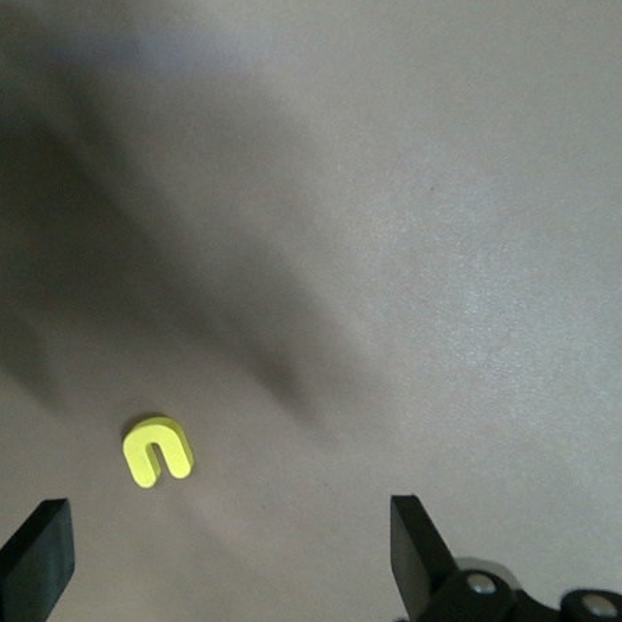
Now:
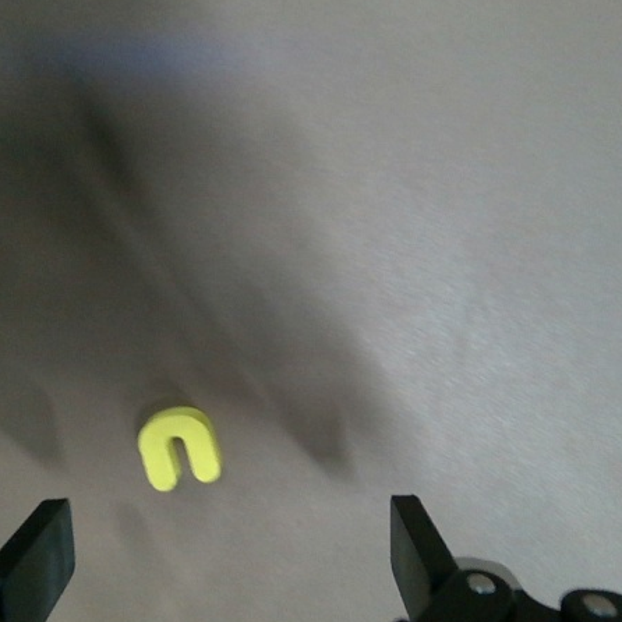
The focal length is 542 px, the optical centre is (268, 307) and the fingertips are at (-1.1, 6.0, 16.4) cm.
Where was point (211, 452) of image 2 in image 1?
[183, 454]
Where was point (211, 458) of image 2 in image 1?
[184, 459]
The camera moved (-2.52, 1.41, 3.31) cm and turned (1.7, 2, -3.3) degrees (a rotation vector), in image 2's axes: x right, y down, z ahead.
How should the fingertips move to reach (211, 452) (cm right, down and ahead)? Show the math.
In image 1: (183, 454)
Lens distortion: small
Corrected for the turn = (183, 454) rotated by (-1.7, -2, 3.3) degrees = (154, 467)
Parallax in x = 154 - 211 = -57 px
Pixels from centre = 154 - 268 = -114 px
Depth = (focal length · move right - pixels from centre · move ahead) / parallax = (542 · (-2.52) - (-114) · 3.31) / (-57) = (-1365.84 - (-377.34)) / (-57) = -988.5 / (-57) = 17.3 cm
Right of the camera = (x - centre x) · depth / focal length = (211 - 268) · 17.3 / 542 = -1.8 cm
Down from the camera = (y - centre y) · depth / focal length = (452 - 307) · 17.3 / 542 = 4.6 cm
From the fingertips = (right, down, depth) - fingertips = (-1.8, 4.6, 17.3) - (-1.1, 6.0, 16.4) = (-0.7, -1.4, 0.9) cm
If I closed now, would that point be between the fingertips? maybe
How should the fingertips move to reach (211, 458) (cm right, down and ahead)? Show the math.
In image 1: (184, 459)
Lens distortion: small
Corrected for the turn = (184, 459) rotated by (-1.7, -2, 3.3) degrees = (154, 472)
Parallax in x = 154 - 211 = -57 px
Pixels from centre = 154 - 268 = -114 px
Depth = (focal length · move right - pixels from centre · move ahead) / parallax = (542 · (-2.52) - (-114) · 3.31) / (-57) = (-1365.84 - (-377.34)) / (-57) = -988.5 / (-57) = 17.3 cm
Right of the camera = (x - centre x) · depth / focal length = (211 - 268) · 17.3 / 542 = -1.8 cm
Down from the camera = (y - centre y) · depth / focal length = (458 - 307) · 17.3 / 542 = 4.8 cm
From the fingertips = (right, down, depth) - fingertips = (-1.8, 4.8, 17.3) - (-1.1, 6.0, 16.4) = (-0.7, -1.2, 0.9) cm
If I closed now, would that point be between the fingertips? maybe
